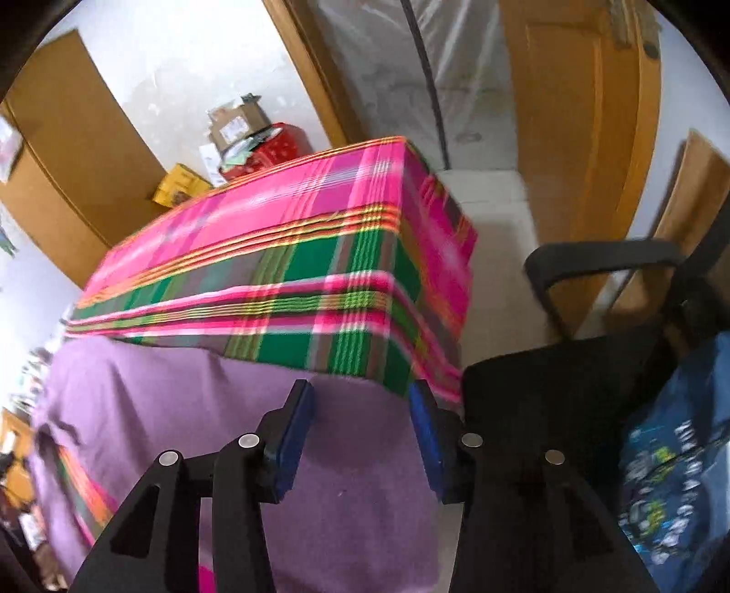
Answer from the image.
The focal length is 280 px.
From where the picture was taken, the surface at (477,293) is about 96.0 cm away.
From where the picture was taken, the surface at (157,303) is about 23.8 cm away.
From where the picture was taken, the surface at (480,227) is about 110.3 cm away.
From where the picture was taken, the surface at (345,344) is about 14.2 cm away.
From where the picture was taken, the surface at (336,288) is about 16.5 cm away.
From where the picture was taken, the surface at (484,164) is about 125.0 cm away.
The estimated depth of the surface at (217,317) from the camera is 18.7 cm.
